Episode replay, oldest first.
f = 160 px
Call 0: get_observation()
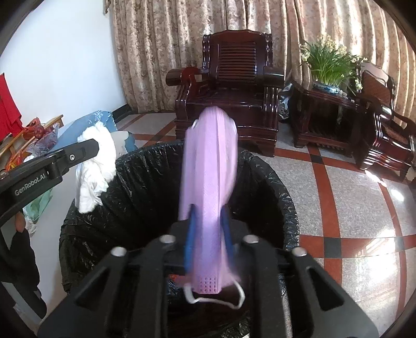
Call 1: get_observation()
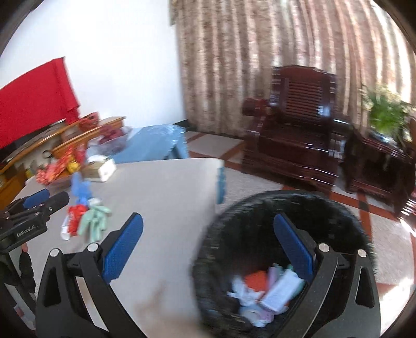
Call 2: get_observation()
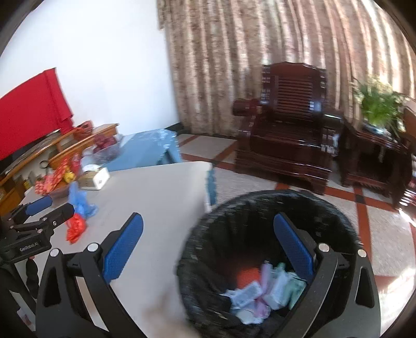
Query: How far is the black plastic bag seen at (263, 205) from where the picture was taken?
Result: 33.3 cm
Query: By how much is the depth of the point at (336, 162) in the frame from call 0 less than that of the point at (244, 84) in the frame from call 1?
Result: 74.9 cm
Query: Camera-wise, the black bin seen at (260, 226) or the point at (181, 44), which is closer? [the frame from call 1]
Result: The black bin seen at (260, 226)
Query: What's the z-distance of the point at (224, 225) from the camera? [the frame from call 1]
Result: 26.5 cm
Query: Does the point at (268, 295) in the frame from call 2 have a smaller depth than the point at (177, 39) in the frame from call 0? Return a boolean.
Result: True
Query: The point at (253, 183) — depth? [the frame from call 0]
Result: 22.3 cm
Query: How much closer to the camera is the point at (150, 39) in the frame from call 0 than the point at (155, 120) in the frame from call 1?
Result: 77.6 cm
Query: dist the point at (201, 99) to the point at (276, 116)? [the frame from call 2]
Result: 113.5 cm
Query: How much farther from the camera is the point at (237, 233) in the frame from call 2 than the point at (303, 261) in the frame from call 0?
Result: 28.7 cm
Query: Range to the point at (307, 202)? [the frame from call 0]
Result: 73.5 cm
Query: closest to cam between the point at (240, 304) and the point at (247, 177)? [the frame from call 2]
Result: The point at (240, 304)
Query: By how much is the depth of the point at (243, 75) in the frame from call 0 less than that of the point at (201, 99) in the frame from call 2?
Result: 82.8 cm
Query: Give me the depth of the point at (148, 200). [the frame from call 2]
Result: 41.5 cm
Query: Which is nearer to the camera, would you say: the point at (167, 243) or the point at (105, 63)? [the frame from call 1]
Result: The point at (167, 243)
